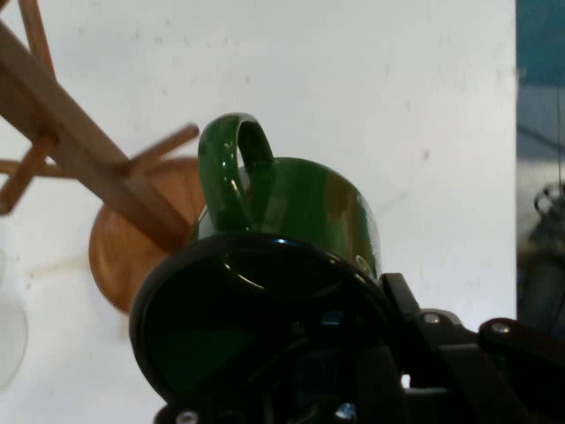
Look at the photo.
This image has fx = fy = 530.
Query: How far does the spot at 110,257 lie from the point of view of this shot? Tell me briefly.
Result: About 44.6 cm.
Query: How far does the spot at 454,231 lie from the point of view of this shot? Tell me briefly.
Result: About 42.2 cm.
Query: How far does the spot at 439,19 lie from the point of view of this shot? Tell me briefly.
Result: About 51.1 cm.
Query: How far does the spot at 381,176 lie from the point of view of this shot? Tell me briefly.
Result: About 45.3 cm.
